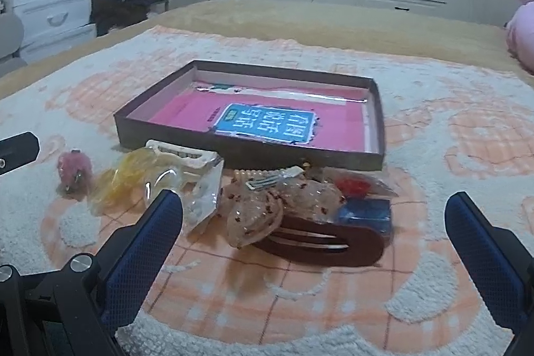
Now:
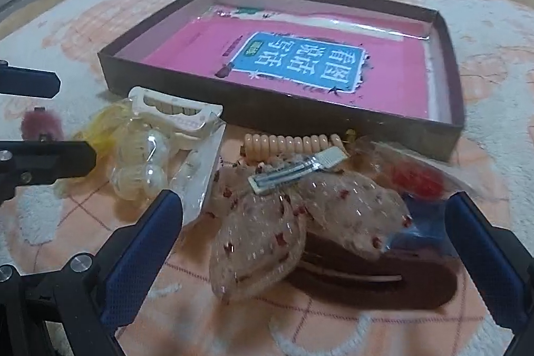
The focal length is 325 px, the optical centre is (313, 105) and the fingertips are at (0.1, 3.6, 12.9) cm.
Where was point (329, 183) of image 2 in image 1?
[294, 182]
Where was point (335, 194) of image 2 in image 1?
[297, 186]
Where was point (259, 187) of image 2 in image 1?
[252, 187]
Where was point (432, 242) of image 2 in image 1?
[365, 222]
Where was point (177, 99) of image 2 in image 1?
[183, 148]
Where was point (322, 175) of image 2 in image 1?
[289, 179]
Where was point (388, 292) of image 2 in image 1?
[340, 254]
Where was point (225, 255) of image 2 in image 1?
[236, 222]
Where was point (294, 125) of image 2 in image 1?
[268, 162]
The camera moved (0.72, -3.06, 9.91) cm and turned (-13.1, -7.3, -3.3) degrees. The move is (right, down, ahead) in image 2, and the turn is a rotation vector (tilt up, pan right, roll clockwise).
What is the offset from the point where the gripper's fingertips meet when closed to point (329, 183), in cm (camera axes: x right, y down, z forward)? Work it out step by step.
In image 1: (294, 182)
Lens distortion: small
Corrected for the turn = (294, 182) rotated by (13.1, 7.3, 3.3) degrees = (333, 106)
Disparity in y = 106 - 183 = -77 px
Pixels from centre = 106 - 105 = 1 px
Depth = (focal length * move down - pixels from centre * move ahead) / disparity = (325 * (-3.06) - 1 * 9.91) / (-77) = (-994.5 - 9.91) / (-77) = -1004.41 / (-77) = 13.0 cm
Right of the camera = (x - centre x) * depth / focal length = (329 - 313) * 13.0 / 325 = 0.6 cm
Down from the camera = (y - centre y) * depth / focal length = (183 - 105) * 13.0 / 325 = 3.1 cm
Offset = (right, down, depth) - fingertips = (0.6, 3.1, 13.0) - (0.1, 3.6, 12.9) = (0.5, -0.5, 0.1) cm
If I closed now, would that point be between the fingertips? yes
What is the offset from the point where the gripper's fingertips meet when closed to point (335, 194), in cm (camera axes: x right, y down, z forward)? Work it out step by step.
In image 1: (297, 186)
Lens distortion: small
Corrected for the turn = (297, 186) rotated by (13.1, 7.3, 3.3) degrees = (336, 110)
Disparity in y = 110 - 194 = -84 px
Pixels from centre = 110 - 105 = 5 px
Depth = (focal length * move down - pixels from centre * move ahead) / disparity = (325 * (-3.06) - 5 * 9.91) / (-84) = (-994.5 - 49.55) / (-84) = -1044.05 / (-84) = 12.4 cm
Right of the camera = (x - centre x) * depth / focal length = (335 - 313) * 12.4 / 325 = 0.8 cm
Down from the camera = (y - centre y) * depth / focal length = (194 - 105) * 12.4 / 325 = 3.4 cm
Offset = (right, down, depth) - fingertips = (0.8, 3.4, 12.4) - (0.1, 3.6, 12.9) = (0.7, -0.2, -0.5) cm
If I closed now, would that point be between the fingertips? yes
